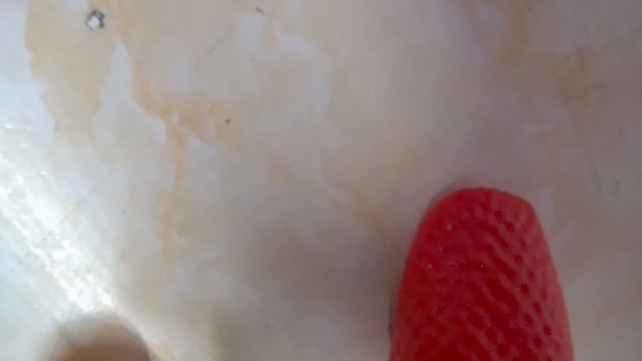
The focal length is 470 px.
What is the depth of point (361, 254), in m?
0.11
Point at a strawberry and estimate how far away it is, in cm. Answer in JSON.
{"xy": [479, 359], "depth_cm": 9.5}
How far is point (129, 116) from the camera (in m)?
0.10
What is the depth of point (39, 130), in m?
0.10
